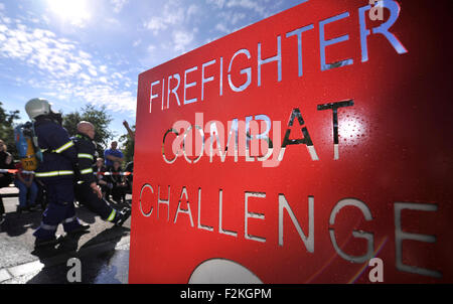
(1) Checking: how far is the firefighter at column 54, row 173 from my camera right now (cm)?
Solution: About 328.8 cm.
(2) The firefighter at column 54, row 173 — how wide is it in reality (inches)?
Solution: Close to 18.7 in.
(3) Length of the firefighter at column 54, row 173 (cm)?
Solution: 180.0 cm end to end.
